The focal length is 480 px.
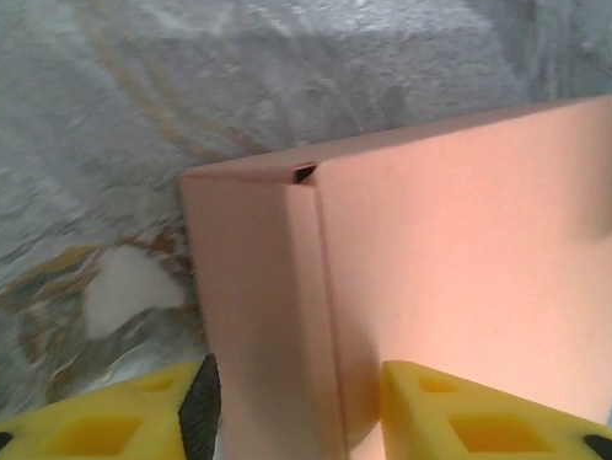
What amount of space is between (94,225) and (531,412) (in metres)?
0.083

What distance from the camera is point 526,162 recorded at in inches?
4.94

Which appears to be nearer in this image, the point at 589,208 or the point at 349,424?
the point at 349,424

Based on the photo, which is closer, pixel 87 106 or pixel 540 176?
pixel 87 106

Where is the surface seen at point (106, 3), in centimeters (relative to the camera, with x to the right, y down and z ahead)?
(-4.0, -4.5, 9.2)

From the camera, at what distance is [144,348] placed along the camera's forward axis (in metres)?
0.106

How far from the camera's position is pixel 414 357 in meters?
0.101

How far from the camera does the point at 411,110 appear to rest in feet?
0.518

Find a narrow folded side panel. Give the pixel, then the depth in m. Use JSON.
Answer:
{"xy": [257, 305], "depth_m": 0.090}

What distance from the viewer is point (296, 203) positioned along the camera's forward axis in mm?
76

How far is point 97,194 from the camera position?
3.77 inches

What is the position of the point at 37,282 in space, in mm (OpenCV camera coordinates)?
(-51, 10, 90)

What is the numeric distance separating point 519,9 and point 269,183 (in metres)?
0.175

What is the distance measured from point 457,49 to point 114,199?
133 mm

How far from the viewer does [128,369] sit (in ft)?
0.341

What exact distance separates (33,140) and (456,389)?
8.6 cm

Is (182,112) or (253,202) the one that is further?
(182,112)

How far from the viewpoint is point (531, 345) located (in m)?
0.137
